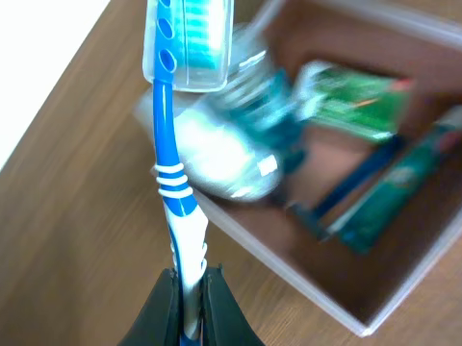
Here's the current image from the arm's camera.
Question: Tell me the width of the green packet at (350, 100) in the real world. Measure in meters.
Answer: 0.054 m

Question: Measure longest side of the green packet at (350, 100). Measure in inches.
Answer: 3.5 in

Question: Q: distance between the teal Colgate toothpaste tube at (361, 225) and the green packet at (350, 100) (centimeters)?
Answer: 10.9 cm

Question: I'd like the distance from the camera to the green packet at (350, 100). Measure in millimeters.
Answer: 272 mm

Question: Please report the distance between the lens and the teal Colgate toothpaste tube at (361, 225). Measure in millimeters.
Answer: 269 mm

